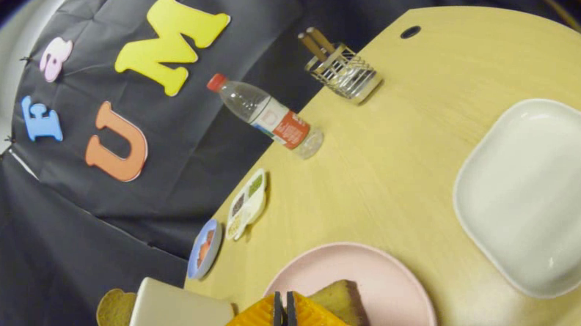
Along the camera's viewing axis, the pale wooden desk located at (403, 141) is 0.259 m out.
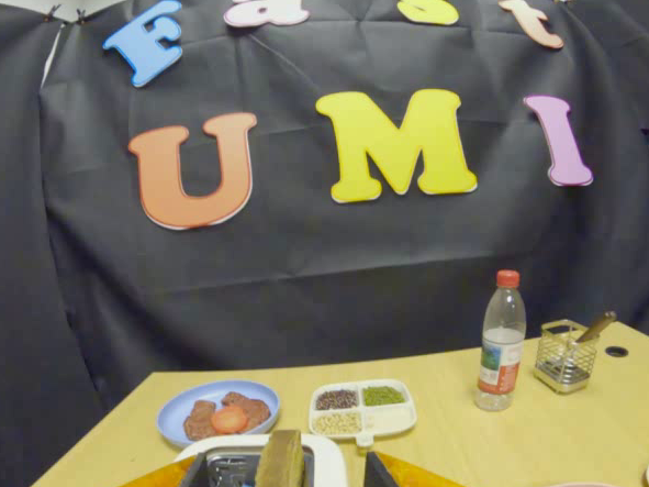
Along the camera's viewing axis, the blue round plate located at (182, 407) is 0.500 m out.
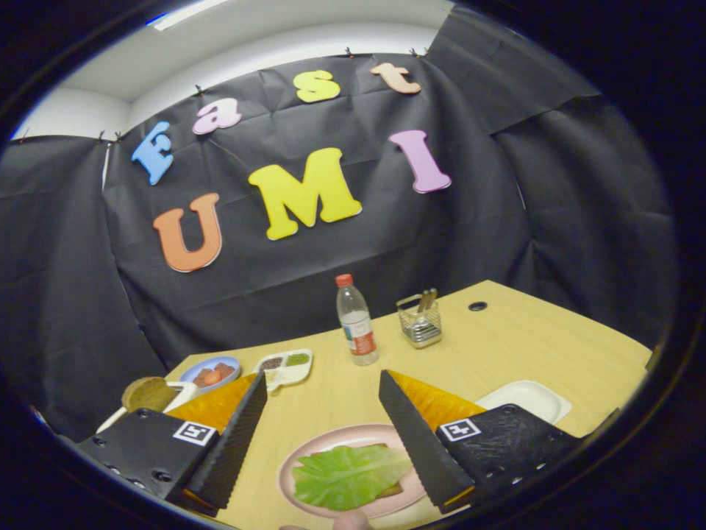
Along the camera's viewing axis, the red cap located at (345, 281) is 0.466 m out.
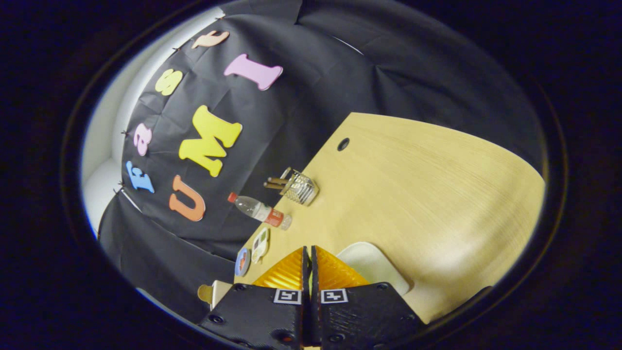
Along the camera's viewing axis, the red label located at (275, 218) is 0.483 m out.
